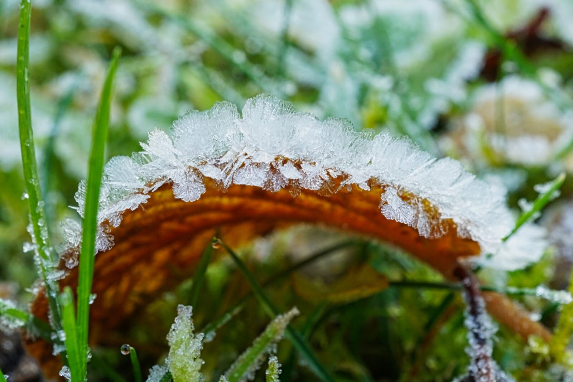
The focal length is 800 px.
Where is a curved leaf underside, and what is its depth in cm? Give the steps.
Pixel: (241, 217)
Endpoints: (61, 266), (474, 241)
Span in pixels = sqrt((474 - 61)**2 + (266 - 241)**2) = 414 px
Actual span ~ 5.7 cm
Depth = focal length * actual span / span in pixels = 800 * 5.7 / 414 = 11.0 cm
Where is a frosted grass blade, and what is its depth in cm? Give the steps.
Pixel: (93, 208)
Endpoints: (82, 359), (116, 47)
Span in pixels = sqrt((116 - 82)**2 + (359 - 47)**2) = 314 px
Actual span ~ 3.4 cm
Depth = focal length * actual span / span in pixels = 800 * 3.4 / 314 = 8.7 cm
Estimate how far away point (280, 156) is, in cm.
8.7
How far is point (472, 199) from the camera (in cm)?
9.9
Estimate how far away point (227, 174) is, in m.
0.087
